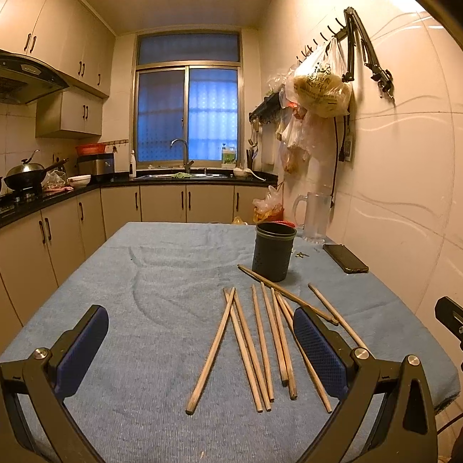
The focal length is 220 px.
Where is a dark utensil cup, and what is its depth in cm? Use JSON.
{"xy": [273, 242], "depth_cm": 37.7}
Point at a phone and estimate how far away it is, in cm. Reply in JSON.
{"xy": [342, 256], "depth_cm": 49.9}
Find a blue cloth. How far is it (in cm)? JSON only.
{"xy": [159, 279], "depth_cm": 40.8}
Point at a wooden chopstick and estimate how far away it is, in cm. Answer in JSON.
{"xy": [244, 269], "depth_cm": 44.0}
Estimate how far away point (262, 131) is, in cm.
176.7
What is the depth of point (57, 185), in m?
1.31
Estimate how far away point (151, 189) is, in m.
1.63
